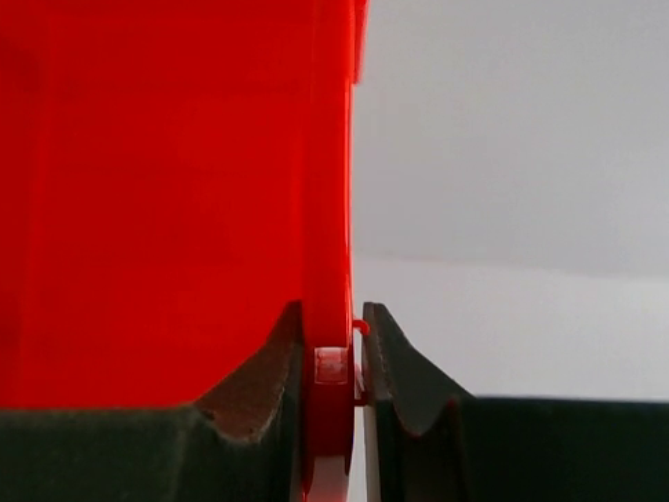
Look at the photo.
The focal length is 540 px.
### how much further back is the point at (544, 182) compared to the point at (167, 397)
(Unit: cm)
17.8 centimetres

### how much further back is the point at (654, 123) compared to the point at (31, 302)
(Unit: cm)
17.6 centimetres

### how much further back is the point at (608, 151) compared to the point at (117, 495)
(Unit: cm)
35.9 centimetres

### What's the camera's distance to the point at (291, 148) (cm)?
22.5 centimetres

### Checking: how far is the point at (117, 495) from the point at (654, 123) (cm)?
44.9 centimetres

